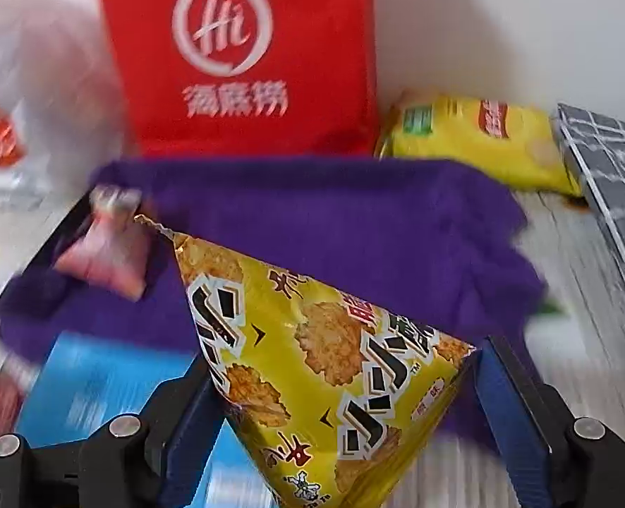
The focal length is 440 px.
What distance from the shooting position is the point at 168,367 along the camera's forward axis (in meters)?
0.194

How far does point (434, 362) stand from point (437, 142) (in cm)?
29.2

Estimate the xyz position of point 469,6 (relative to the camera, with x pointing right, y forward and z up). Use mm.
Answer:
(151, 360, 244)

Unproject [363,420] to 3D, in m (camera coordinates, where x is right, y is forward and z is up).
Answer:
(0.011, 0.091, -0.037)

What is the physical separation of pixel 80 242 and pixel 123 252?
0.044 metres

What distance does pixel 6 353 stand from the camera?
0.917 feet

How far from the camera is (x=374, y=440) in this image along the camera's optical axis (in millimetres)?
91

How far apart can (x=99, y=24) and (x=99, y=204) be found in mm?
275

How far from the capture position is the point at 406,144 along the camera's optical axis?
1.160 feet

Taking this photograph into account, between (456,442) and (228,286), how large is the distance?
0.177 meters

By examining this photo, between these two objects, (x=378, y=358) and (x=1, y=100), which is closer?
(x=378, y=358)

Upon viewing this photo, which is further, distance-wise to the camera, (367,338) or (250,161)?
(250,161)

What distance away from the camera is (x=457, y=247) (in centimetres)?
26.5

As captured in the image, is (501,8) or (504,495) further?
(501,8)

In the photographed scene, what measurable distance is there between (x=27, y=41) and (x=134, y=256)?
24.0cm

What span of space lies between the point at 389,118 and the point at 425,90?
0.206ft

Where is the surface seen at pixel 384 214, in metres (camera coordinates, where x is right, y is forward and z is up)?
(0.057, 0.342, 0.032)

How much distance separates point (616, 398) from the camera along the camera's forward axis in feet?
0.657

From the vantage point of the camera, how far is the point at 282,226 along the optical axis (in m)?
0.348

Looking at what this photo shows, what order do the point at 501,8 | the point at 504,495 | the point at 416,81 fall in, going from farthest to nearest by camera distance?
the point at 416,81 > the point at 501,8 > the point at 504,495

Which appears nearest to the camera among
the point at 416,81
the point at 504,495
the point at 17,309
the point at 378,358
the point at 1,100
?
the point at 378,358

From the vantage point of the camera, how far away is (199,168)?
1.255ft

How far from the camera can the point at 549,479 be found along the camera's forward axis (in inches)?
2.41
